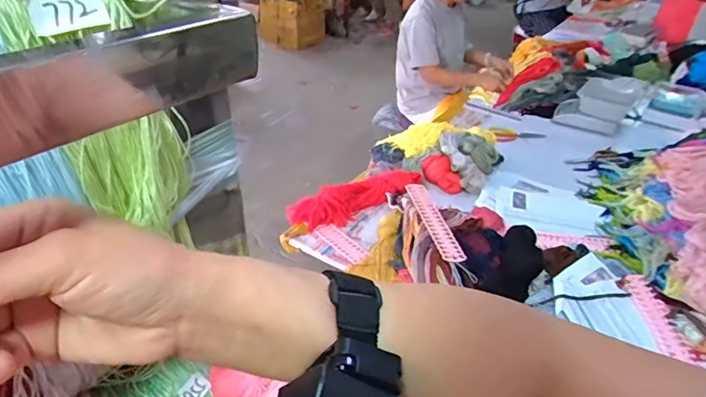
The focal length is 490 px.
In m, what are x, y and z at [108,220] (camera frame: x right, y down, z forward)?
(-0.104, 0.010, 0.208)

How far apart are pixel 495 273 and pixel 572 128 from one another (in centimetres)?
92.3

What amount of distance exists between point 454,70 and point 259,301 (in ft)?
6.280

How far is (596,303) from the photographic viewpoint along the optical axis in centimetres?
102.2

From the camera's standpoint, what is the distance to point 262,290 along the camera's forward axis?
23.0 cm

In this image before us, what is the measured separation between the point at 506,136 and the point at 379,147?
45.9cm

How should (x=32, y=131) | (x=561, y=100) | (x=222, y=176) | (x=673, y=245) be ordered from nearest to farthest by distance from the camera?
1. (x=222, y=176)
2. (x=32, y=131)
3. (x=673, y=245)
4. (x=561, y=100)

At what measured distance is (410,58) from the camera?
1.901m

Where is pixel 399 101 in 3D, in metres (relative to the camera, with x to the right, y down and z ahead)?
(0.205, -0.430, 2.154)

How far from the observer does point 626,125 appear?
177.9 cm

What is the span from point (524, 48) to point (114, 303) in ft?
6.908

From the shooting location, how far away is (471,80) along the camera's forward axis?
78.56 inches

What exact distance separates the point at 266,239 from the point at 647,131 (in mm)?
1531

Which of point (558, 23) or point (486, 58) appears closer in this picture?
point (486, 58)

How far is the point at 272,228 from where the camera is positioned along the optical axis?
6.757 ft

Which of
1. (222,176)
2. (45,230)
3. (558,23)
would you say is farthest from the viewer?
(558,23)

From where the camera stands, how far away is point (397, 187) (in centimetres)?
137.4

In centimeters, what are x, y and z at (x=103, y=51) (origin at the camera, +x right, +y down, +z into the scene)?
(-21.7, -12.7, 42.4)

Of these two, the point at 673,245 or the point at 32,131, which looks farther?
the point at 673,245

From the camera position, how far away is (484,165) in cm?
147.5

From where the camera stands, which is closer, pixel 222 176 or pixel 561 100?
pixel 222 176

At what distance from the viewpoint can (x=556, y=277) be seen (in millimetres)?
1082

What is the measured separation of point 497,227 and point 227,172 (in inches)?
39.44
